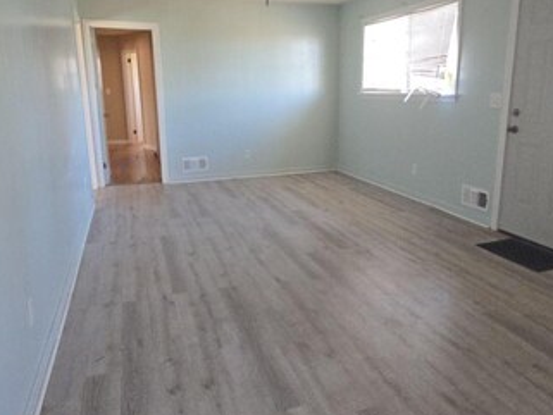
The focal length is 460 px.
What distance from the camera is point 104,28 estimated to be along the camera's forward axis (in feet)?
18.7

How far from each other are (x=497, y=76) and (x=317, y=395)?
3.24 metres

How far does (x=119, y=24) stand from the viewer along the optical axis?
18.6 ft

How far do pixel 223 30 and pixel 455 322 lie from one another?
4893 mm

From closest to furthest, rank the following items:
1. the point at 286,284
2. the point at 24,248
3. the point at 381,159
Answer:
the point at 24,248
the point at 286,284
the point at 381,159

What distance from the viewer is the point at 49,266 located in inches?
99.9

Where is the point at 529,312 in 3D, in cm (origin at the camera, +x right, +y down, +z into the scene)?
(150, 61, 264)

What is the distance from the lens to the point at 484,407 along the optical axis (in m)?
1.90

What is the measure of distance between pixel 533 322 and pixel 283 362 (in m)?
1.44

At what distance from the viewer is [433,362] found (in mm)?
2216

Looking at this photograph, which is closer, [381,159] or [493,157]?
[493,157]

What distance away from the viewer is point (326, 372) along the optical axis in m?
2.17

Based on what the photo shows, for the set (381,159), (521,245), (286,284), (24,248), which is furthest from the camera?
(381,159)

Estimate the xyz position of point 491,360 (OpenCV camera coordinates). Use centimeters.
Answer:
(106, 75, 221)

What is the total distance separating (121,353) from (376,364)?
1.29 meters

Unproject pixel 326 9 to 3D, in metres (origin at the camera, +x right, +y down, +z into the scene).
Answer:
(0.74, -2.84, 6.38)

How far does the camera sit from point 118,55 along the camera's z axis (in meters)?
9.72

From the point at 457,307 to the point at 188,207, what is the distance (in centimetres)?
319

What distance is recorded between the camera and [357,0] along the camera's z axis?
5.95 metres

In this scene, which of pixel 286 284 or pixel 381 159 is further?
pixel 381 159

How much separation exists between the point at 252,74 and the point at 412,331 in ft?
15.3

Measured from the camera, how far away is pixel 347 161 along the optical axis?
669 centimetres
